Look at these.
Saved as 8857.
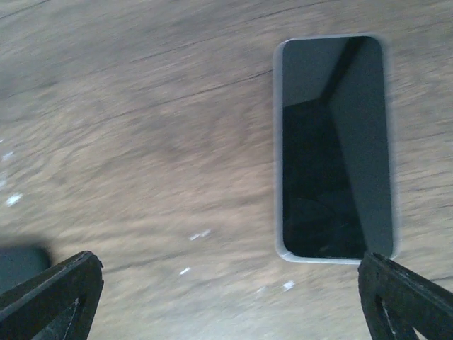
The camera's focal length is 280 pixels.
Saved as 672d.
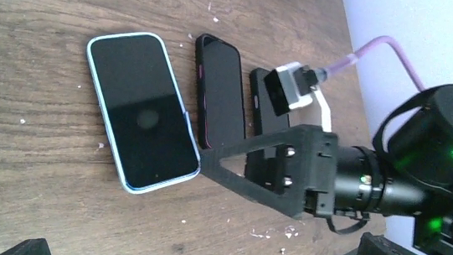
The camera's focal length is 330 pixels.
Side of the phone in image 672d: left.
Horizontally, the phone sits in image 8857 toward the right.
